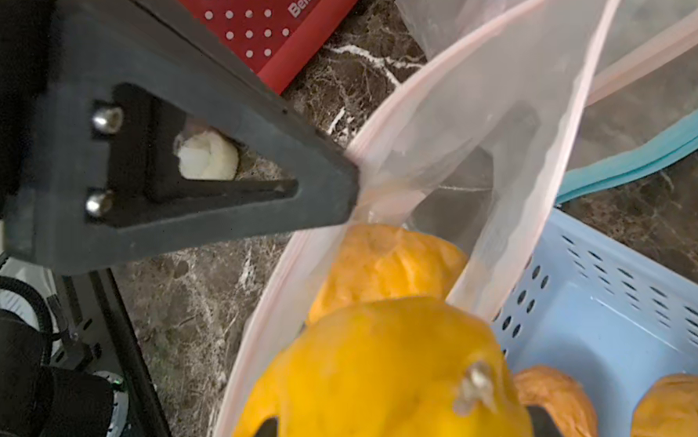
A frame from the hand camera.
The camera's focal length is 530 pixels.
- distance from camera to the smooth orange potato at pixel (387, 406)?
- 7.6 centimetres
- What's the camera's distance to the surface at (19, 116)?
- 13.6 centimetres
- Please report the distance between the lens and the surface at (642, 187).
- 30.1 centimetres
- Give me the depth of the surface at (503, 329).
- 28.4 centimetres
